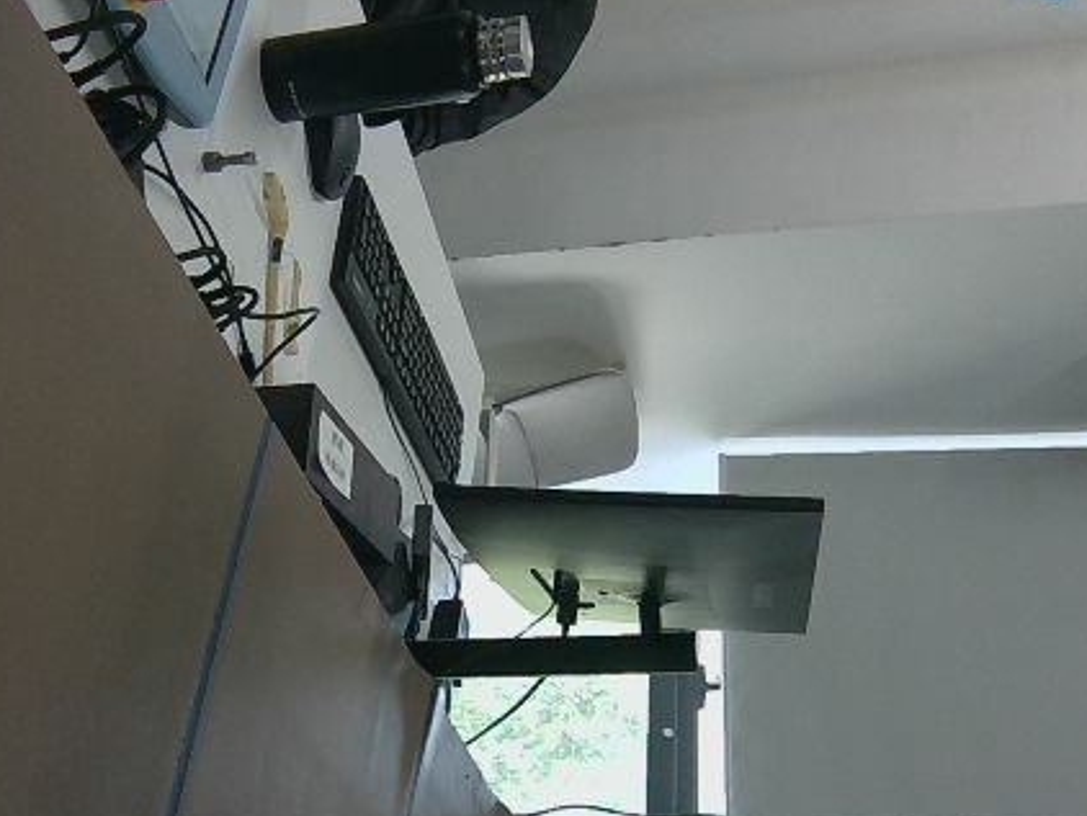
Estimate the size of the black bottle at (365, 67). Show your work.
Physical size ≈ 22.9 cm
Edges: (264, 80), (532, 47)
Apparent size = √((532 − 264)² + (80 − 47)²) = 270 px
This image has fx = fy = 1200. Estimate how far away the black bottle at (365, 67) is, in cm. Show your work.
Depth = focal length × physical size / apparent size = 1200 × 22.9 / 270 = 101.8 cm
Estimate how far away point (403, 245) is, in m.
1.394
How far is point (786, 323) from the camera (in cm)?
241.8
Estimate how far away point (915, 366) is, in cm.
248.5
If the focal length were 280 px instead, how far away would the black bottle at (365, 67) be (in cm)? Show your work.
Depth = focal length × physical size / apparent size = 280 × 22.9 / 270 = 23.7 cm
